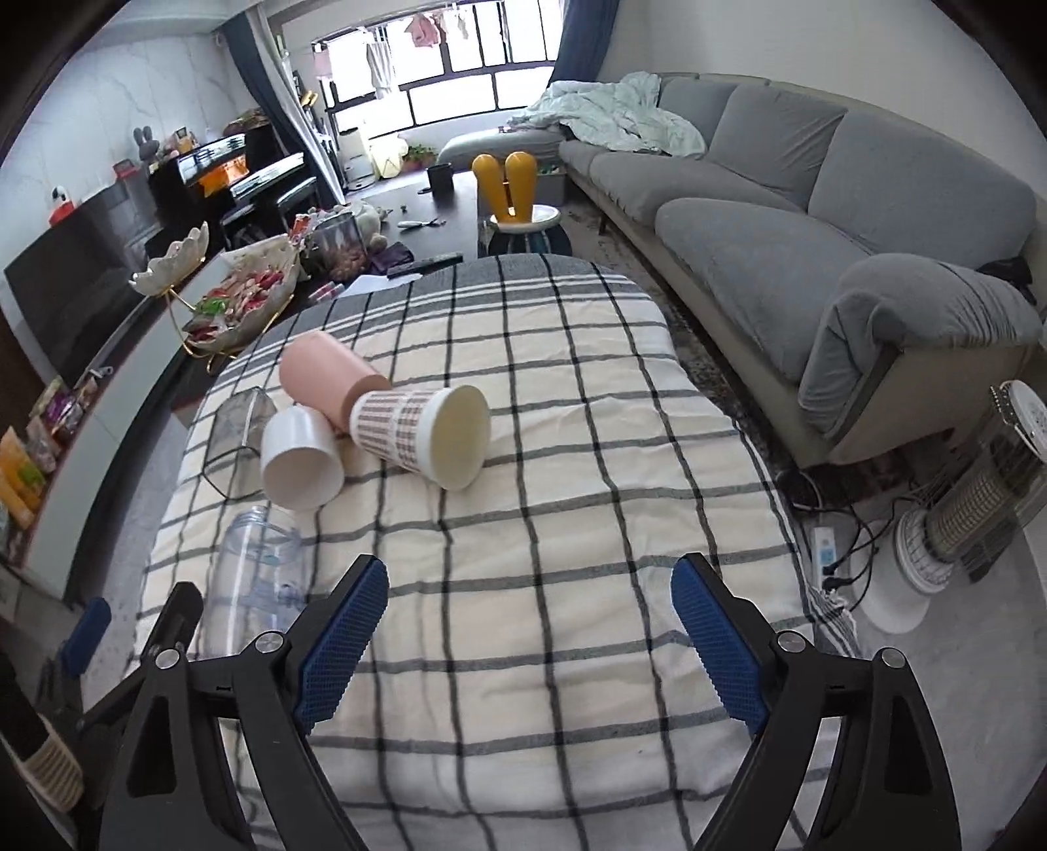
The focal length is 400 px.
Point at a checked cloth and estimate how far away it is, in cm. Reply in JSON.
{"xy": [532, 698], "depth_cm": 19.7}
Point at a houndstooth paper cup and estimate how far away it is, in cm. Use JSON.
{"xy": [430, 433], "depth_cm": 24.6}
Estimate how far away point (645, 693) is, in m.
0.191
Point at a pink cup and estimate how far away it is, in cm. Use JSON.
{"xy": [325, 376], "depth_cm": 30.8}
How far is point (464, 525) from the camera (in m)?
0.273
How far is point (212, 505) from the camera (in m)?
0.305
